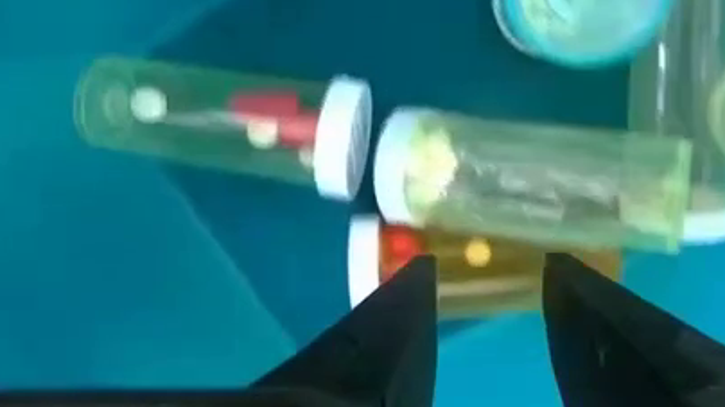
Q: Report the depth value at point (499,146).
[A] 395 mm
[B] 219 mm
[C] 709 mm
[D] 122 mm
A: D
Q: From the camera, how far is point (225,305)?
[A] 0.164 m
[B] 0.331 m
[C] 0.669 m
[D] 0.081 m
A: A
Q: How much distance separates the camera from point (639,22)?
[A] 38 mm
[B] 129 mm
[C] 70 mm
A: C
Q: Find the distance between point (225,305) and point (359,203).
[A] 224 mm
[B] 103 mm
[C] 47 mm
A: C
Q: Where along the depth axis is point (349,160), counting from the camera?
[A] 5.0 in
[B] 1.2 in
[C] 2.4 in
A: A
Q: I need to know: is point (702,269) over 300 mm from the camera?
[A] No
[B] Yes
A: A
